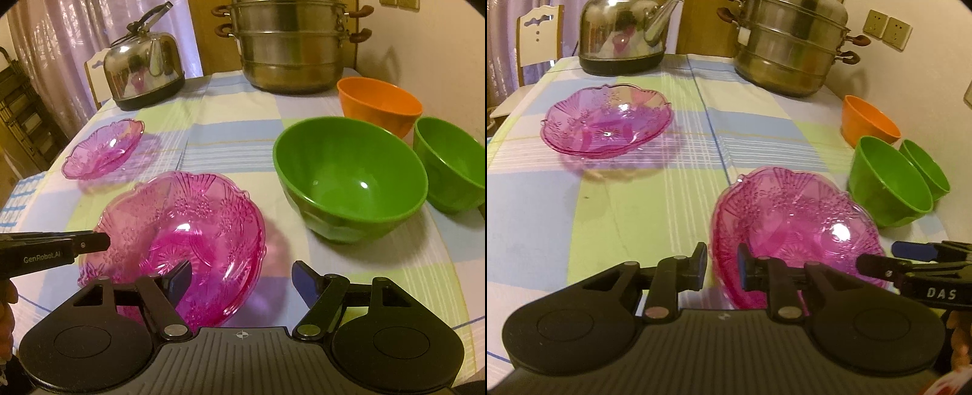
### Would you say the large green bowl at x=348, y=176 is behind the steamer pot at x=291, y=45, depth-wise, from the camera's view?
no

### Kindly provide the distance between the point at x=372, y=54 and the steamer pot at x=291, y=45.
12.4in

### Looking at this photo, what's the depth of the orange bowl at x=378, y=99?
12.8in

### The point at x=172, y=85 is further than the steel kettle at x=145, y=70 by how much?
2.9in

